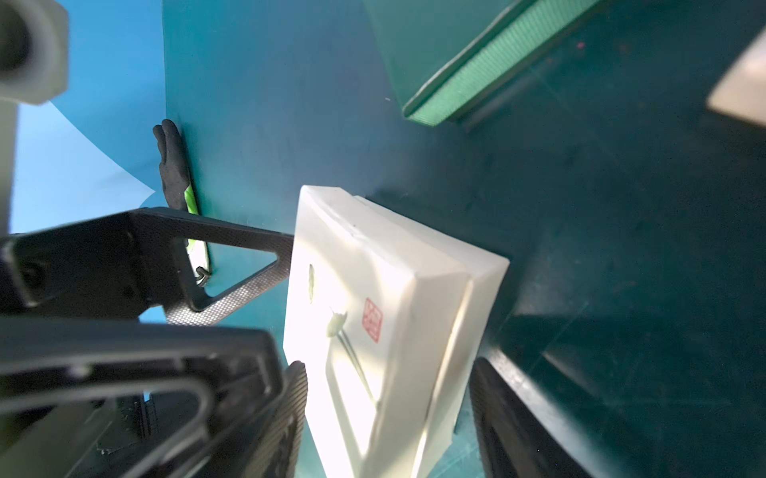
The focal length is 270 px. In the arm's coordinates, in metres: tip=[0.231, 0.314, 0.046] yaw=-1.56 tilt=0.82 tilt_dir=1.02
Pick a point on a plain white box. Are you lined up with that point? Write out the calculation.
Plain white box: at (371, 257)
Where the gripper would land if lowered vertically: (383, 383)
Offset right in the picture ≈ 0.006 m (as if seen from straight overhead; perspective puts the point's pixel left of the landing spot)
Offset up in the picture ≈ 0.044 m
Picture right, in the arm's axes = (cos(yaw), sin(yaw)) = (cos(-1.56), sin(-1.56)) = (0.011, -1.000)
Picture up, in the arm's axes = (-sin(yaw), cos(yaw)) = (1.000, 0.011)
Move = offset right × picture right + offset up × picture up = 0.006 × (0.011, -1.000) + 0.044 × (1.000, 0.011) = (0.044, -0.006) m
New position = tip + move = (0.231, 0.314) + (0.044, -0.006) = (0.275, 0.308) m
Distance to move = √(0.044² + (-0.006)²) = 0.044 m
Lined up (within 0.02 m)? 0.044 ≥ 0.02, so no
